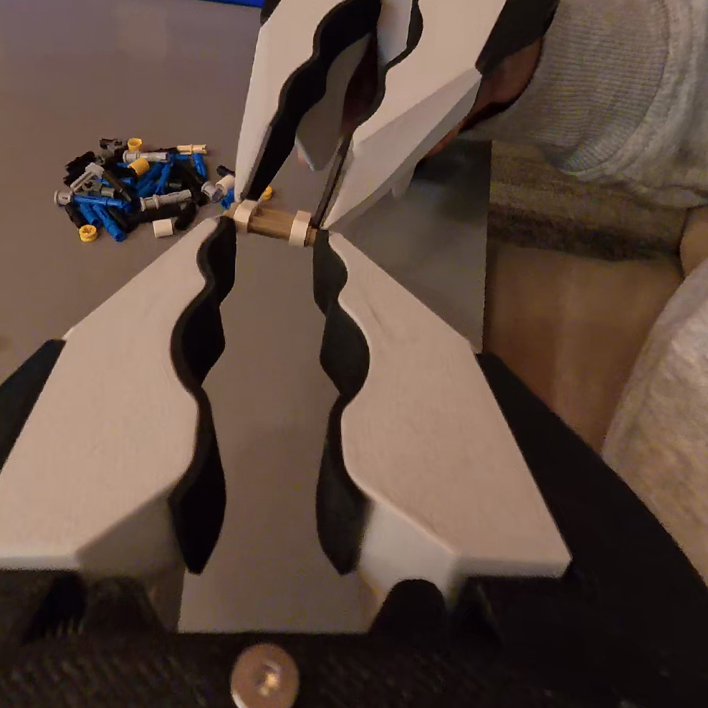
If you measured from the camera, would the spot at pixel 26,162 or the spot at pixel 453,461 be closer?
the spot at pixel 453,461
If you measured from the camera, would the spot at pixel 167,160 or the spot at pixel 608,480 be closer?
the spot at pixel 608,480
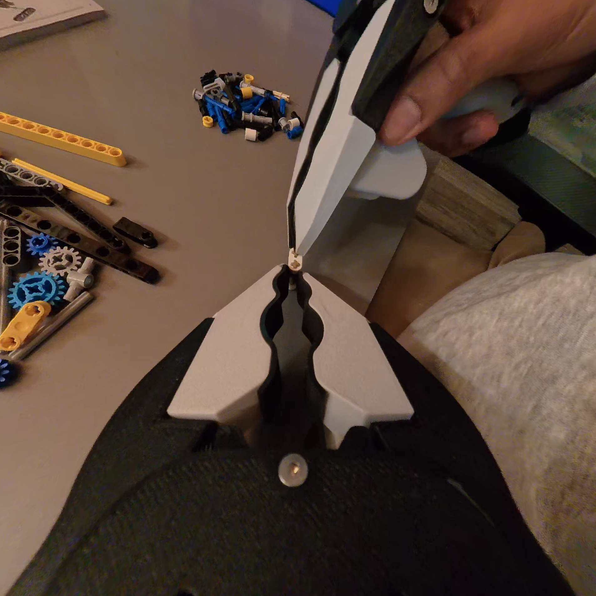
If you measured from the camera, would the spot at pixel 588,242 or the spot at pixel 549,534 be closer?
the spot at pixel 549,534
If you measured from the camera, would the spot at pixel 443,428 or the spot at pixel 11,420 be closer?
the spot at pixel 443,428
